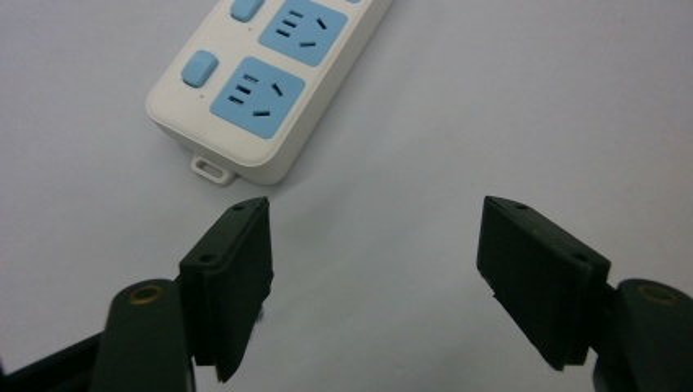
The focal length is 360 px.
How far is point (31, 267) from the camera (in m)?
0.173
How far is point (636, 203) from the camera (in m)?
0.177
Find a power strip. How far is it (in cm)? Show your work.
Position in the image: (241, 93)
Endpoints: (200, 29), (325, 106)
Size in pixels = √((325 - 200)² + (106 - 29)²) = 147 px
True size ≈ 7.3 cm
Depth = focal length · true size / size in pixels = 360 · 7.3 / 147 = 17.9 cm
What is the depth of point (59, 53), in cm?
21.0
